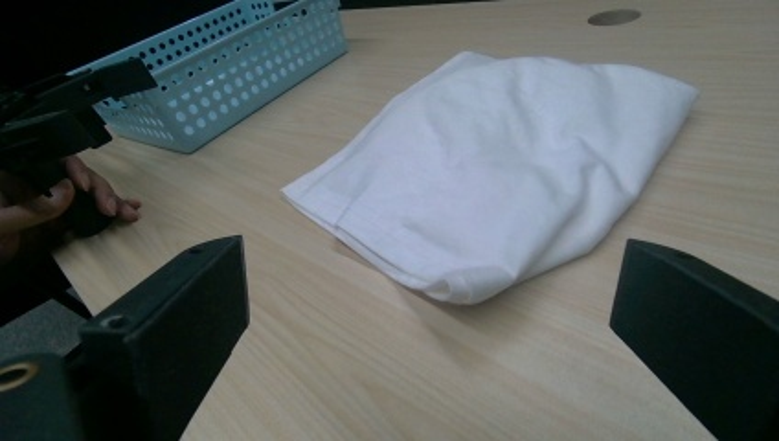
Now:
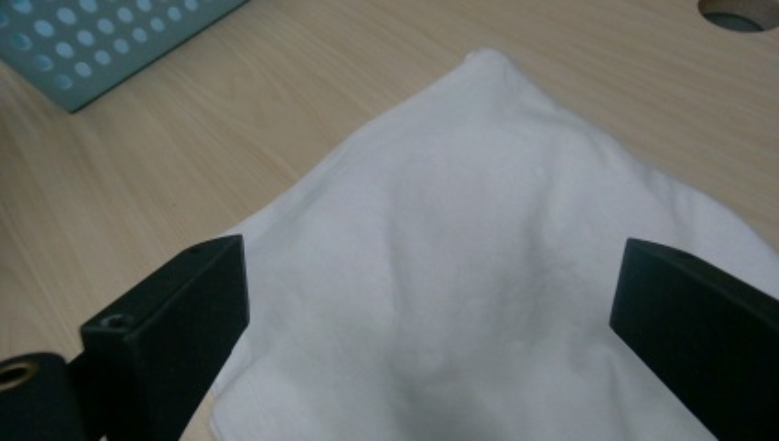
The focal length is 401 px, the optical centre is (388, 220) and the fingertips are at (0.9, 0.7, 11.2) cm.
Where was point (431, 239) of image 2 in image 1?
[455, 110]
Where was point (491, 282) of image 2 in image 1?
[496, 118]
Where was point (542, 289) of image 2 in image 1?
[529, 119]
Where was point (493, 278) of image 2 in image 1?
[497, 116]
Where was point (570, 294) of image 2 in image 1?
[547, 118]
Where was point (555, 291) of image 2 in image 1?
[537, 119]
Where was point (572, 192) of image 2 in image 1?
[531, 76]
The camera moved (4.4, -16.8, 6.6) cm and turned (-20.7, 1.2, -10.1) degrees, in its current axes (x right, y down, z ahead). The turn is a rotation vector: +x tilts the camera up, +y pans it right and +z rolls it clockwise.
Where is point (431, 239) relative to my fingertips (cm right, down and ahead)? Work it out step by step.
Match in image 1: (455, 110)
Lens distortion: small
With the camera's turn undone = (455, 110) rotated by (20.7, -1.2, 10.1) degrees = (494, -53)
Parallax in y = -53 - 239 = -292 px
Pixels from centre = -53 - 220 = -273 px
Depth = (focal length · move down - pixels from centre · move ahead) / parallax = (401 · (-16.8) - (-273) · 6.6) / (-292) = (-6736.8 - (-1801.8)) / (-292) = -4935 / (-292) = 16.9 cm
Right of the camera = (x - centre x) · depth / focal length = (431 - 388) · 16.9 / 401 = 1.8 cm
Down from the camera = (y - centre y) · depth / focal length = (239 - 220) · 16.9 / 401 = 0.8 cm
Offset = (right, down, depth) - fingertips = (1.8, 0.8, 16.9) - (0.9, 0.7, 11.2) = (0.9, 0.1, 5.7) cm
If I closed now, would that point be between the fingertips? no
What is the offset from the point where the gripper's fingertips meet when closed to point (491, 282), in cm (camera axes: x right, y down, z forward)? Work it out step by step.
Match in image 1: (496, 118)
Lens distortion: small
With the camera's turn undone = (496, 118) rotated by (20.7, -1.2, 10.1) degrees = (537, -33)
Parallax in y = -33 - 282 = -315 px
Pixels from centre = -33 - 220 = -253 px
Depth = (focal length · move down - pixels from centre · move ahead) / parallax = (401 · (-16.8) - (-253) · 6.6) / (-315) = (-6736.8 - (-1669.8)) / (-315) = -5067 / (-315) = 16.1 cm
Right of the camera = (x - centre x) · depth / focal length = (491 - 388) · 16.1 / 401 = 4.1 cm
Down from the camera = (y - centre y) · depth / focal length = (282 - 220) · 16.1 / 401 = 2.5 cm
Offset = (right, down, depth) - fingertips = (4.1, 2.5, 16.1) - (0.9, 0.7, 11.2) = (3.2, 1.8, 4.9) cm
If I closed now, would that point be between the fingertips? no
